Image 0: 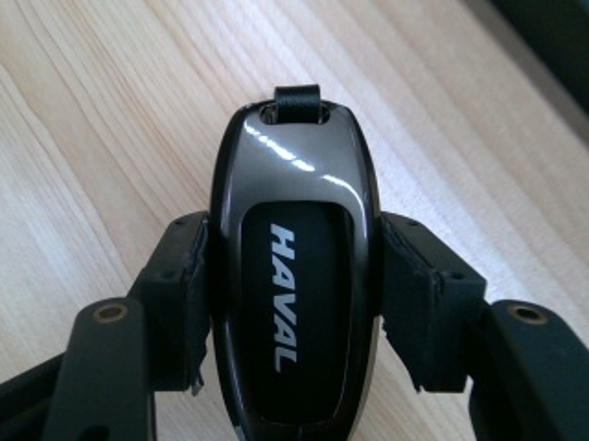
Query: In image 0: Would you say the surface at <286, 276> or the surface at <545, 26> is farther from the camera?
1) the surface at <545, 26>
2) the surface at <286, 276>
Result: 1)
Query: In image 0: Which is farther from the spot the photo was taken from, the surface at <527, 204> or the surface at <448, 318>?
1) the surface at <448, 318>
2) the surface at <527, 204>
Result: 2)
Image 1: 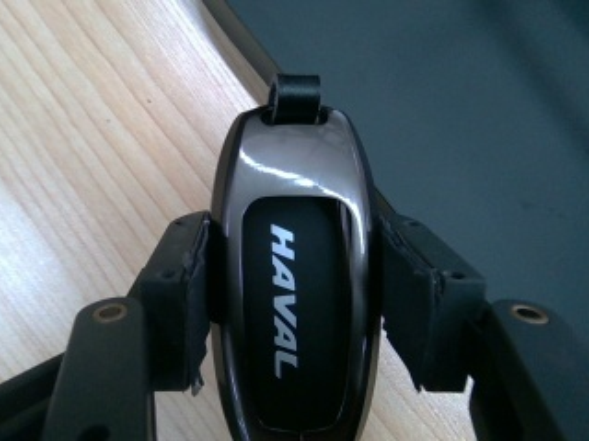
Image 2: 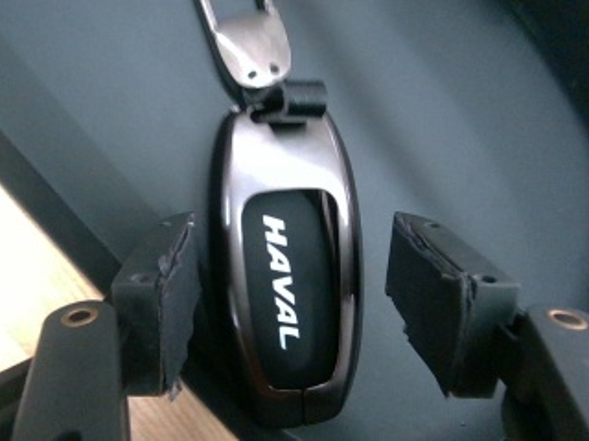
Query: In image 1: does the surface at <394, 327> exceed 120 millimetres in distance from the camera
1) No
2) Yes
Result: 1)
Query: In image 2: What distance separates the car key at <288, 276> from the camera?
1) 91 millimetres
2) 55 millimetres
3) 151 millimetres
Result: 1)
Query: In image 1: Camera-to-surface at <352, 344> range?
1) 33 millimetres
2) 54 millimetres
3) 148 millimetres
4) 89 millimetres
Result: 4)
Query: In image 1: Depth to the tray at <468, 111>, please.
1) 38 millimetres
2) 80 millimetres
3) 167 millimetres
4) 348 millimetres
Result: 3)
